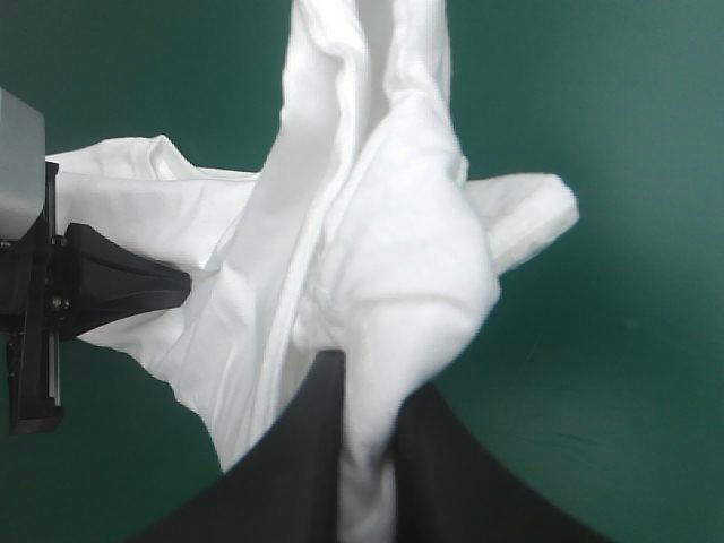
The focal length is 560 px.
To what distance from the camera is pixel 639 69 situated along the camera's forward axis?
254 millimetres

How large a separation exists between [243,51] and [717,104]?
27.2 centimetres

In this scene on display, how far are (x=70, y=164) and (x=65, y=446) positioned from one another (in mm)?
212

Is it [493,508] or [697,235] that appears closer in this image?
[493,508]

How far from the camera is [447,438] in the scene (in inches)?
3.31

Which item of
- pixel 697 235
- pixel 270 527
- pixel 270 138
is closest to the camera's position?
pixel 270 527

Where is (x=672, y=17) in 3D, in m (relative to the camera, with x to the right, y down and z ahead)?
(0.138, -0.101, 0.249)

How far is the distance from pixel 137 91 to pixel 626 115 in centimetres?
33.4

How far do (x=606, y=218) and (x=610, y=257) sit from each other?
0.058ft

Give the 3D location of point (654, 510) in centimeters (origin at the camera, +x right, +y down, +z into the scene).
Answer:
(12.4, 11.3, 23.9)

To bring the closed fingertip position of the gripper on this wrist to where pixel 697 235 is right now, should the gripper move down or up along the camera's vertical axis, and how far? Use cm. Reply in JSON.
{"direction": "up", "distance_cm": 3.6}

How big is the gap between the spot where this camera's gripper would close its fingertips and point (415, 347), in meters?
0.03

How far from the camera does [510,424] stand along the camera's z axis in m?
0.27

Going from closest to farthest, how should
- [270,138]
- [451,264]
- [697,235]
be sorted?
[451,264] < [697,235] < [270,138]

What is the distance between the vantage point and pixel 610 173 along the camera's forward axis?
0.26 meters

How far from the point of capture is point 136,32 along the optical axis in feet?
1.39

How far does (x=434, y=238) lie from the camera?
0.11 meters

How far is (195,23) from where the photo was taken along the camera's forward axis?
0.39 metres

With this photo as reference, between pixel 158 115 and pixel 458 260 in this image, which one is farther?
pixel 158 115

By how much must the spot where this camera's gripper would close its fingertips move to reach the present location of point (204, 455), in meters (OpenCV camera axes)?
(-0.101, 0.102, 0.236)

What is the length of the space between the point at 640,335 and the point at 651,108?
0.10 m

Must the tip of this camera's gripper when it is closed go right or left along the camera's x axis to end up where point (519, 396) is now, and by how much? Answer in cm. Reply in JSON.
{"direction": "right", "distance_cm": 7.5}

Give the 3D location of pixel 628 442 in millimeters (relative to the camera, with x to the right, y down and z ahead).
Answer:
(116, 86, 246)

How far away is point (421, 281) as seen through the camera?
0.11 metres

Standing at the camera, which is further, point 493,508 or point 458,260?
point 458,260

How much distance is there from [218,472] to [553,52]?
0.31 meters

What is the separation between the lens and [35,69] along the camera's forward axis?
486mm
